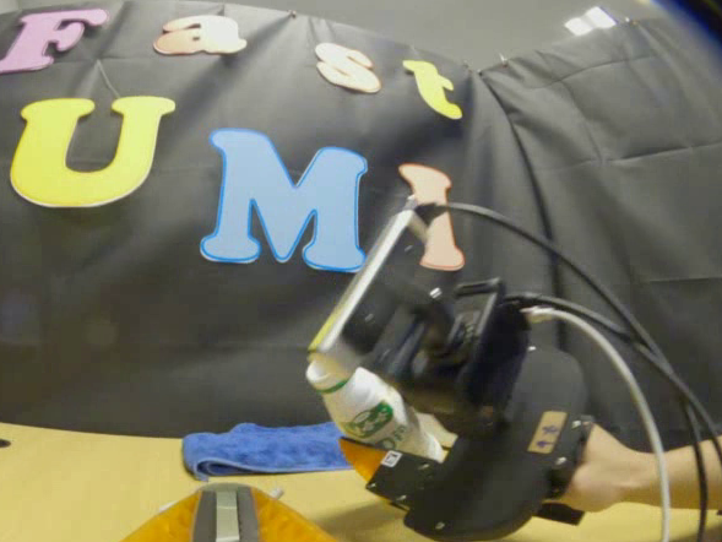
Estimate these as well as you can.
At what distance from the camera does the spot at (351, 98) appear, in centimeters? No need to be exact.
~97 cm
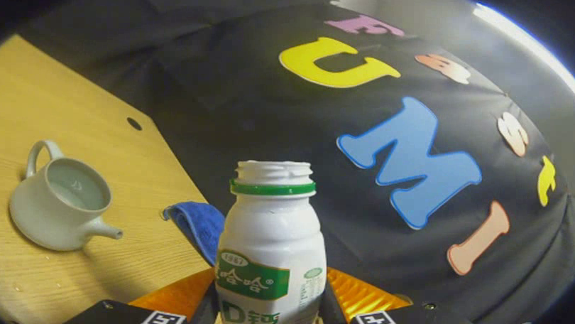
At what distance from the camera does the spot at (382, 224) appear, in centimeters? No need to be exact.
~48 cm
